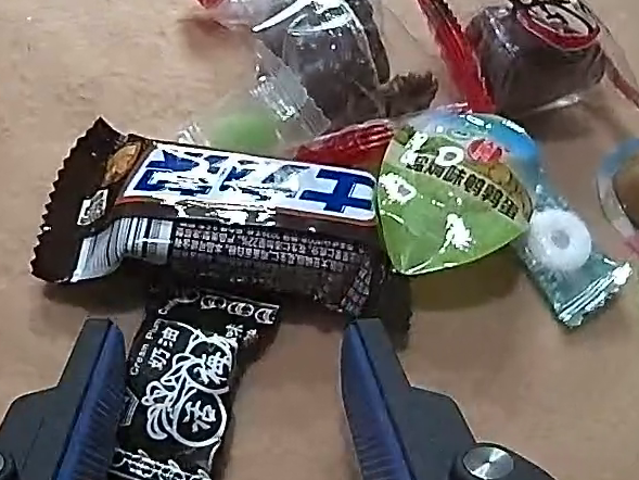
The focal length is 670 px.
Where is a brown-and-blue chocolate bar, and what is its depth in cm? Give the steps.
Position in the image: (219, 222)
Opposite edges: (49, 197), (378, 237)
Span in pixels = sqrt((378 - 49)^2 + (237 - 197)^2) = 331 px
Actual span: about 7.2 cm
Distance from the camera = focal length * actual span / span in pixels = 670 * 7.2 / 331 = 14.6 cm
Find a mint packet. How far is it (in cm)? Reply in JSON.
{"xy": [567, 253], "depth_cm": 15.5}
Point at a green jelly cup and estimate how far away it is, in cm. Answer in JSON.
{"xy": [446, 204], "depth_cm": 14.6}
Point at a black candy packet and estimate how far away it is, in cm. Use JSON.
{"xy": [188, 401], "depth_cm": 12.1}
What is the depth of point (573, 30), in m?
0.17
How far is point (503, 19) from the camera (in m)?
0.17
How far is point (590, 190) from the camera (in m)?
0.18
